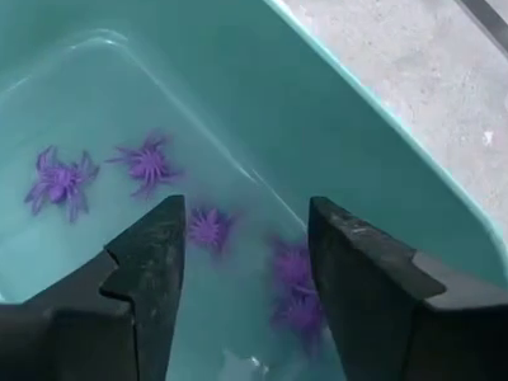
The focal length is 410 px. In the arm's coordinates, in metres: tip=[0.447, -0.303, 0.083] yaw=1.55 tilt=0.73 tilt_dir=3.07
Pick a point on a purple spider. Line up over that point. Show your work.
Purple spider: at (61, 178)
Going straight down, the gripper lands at: (230, 253)
Gap right in the image ≈ -0.074 m
Gap up in the image ≈ 0.029 m
Image right, in the arm's axes = (cos(yaw), sin(yaw)) = (cos(1.55), sin(1.55)) = (0.021, 1.000)
Image up, in the arm's axes = (-sin(yaw), cos(yaw)) = (-1.000, 0.021)
Move = gap right × image right + gap up × image up = -0.074 × (0.021, 1.000) + 0.029 × (-1.000, 0.021) = (-0.031, -0.073) m
Target = tip + move = (0.447, -0.303) + (-0.031, -0.073) = (0.416, -0.376) m
Distance to move = √((-0.031)² + (-0.073)²) = 0.079 m
Lined up before moving (within 0.02 m)? 0.079 ≥ 0.02, so no
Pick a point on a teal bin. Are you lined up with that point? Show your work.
Teal bin: at (109, 38)
Going straight down, the gripper lands at: (230, 253)
Gap right in the image ≈ -0.058 m
Gap up in the image ≈ 0.098 m
Image right, in the arm's axes = (cos(yaw), sin(yaw)) = (cos(1.55), sin(1.55)) = (0.021, 1.000)
Image up, in the arm's axes = (-sin(yaw), cos(yaw)) = (-1.000, 0.021)
Move = gap right × image right + gap up × image up = -0.058 × (0.021, 1.000) + 0.098 × (-1.000, 0.021) = (-0.099, -0.056) m
Target = tip + move = (0.447, -0.303) + (-0.099, -0.056) = (0.348, -0.359) m
Distance to move = √((-0.099)² + (-0.056)²) = 0.114 m
Lined up (within 0.02 m)? 0.114 ≥ 0.02, so no
